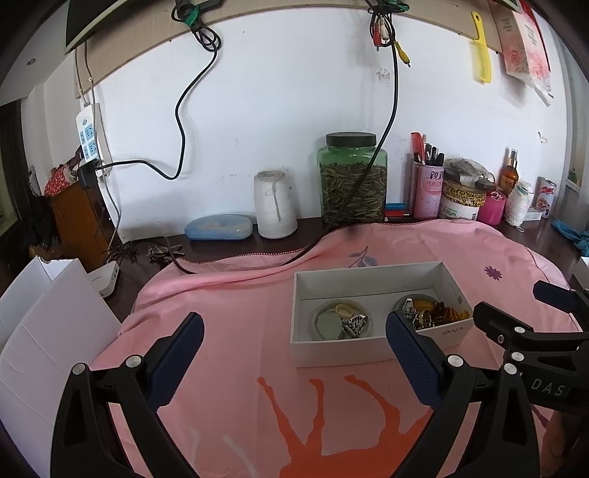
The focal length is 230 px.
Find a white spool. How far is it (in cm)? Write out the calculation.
Position in the image: (275, 211)
Edges: (255, 207), (291, 202)
Apparent size = √((291 - 255)² + (207 - 202)²) = 36 px
Actual size ≈ 6.4 cm
Distance = focal length · actual size / apparent size = 230 · 6.4 / 36 = 40.9 cm
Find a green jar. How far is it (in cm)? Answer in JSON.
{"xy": [342, 161], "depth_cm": 33.2}
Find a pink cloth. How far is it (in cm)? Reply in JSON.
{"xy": [244, 412], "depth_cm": 16.4}
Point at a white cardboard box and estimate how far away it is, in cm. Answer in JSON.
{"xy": [377, 288], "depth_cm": 25.9}
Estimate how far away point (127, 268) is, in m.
0.392
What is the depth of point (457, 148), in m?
0.363
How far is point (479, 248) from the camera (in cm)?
30.6
